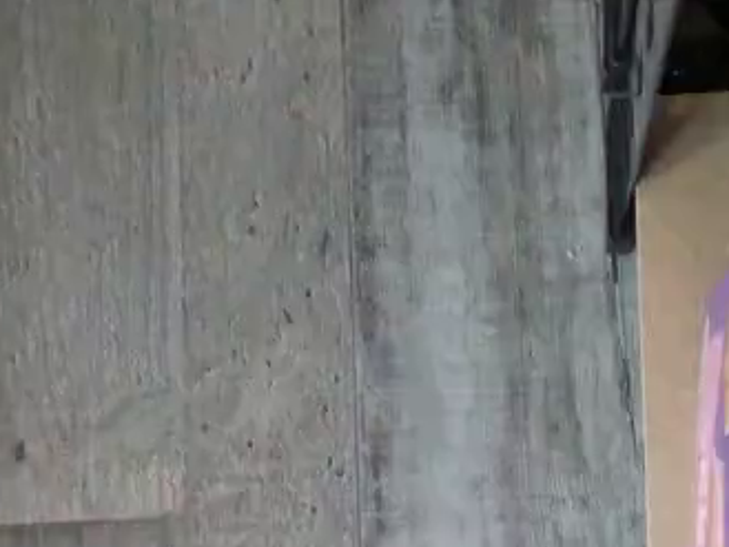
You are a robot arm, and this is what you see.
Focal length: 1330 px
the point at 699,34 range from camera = 323 mm
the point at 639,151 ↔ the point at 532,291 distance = 107 mm
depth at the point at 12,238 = 462 mm
